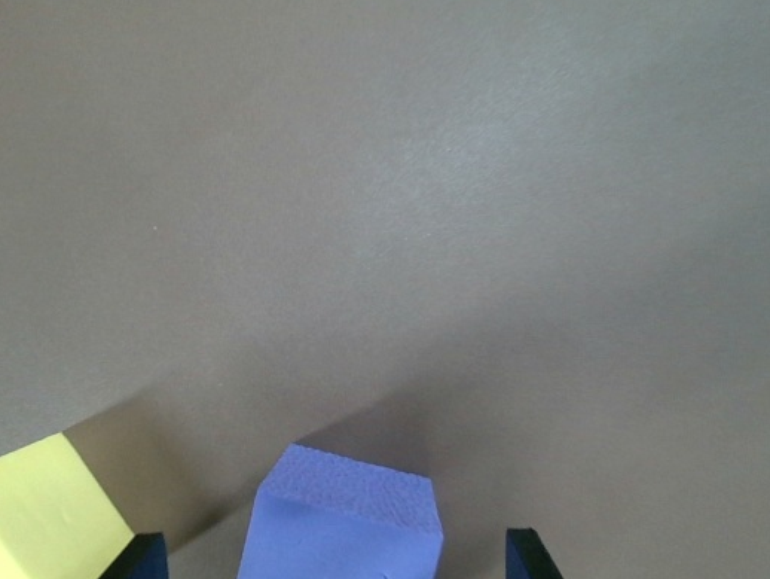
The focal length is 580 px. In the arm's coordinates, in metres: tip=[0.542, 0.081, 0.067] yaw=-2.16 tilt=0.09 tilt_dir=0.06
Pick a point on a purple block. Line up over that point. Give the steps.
Purple block: pixel (344, 538)
Where the gripper would land: (342, 520)
Error right in the picture ≈ 0.000 m
Error up in the picture ≈ -0.006 m
Picture right, in the arm's axes = (cos(yaw), sin(yaw)) = (cos(-2.16), sin(-2.16)) = (-0.556, -0.831)
Picture up, in the arm's axes = (-sin(yaw), cos(yaw)) = (0.831, -0.556)
Move = error right × picture right + error up × picture up = 0.000 × (-0.556, -0.831) + (-0.006) × (0.831, -0.556) = (-0.005, 0.003) m
Target = tip + move = (0.542, 0.081) + (-0.005, 0.003) = (0.537, 0.084) m
Length of the move = √((-0.005)² + 0.003²) = 0.006 m
Already lined up (within 0.02 m)? 0.006 < 0.02, so yes
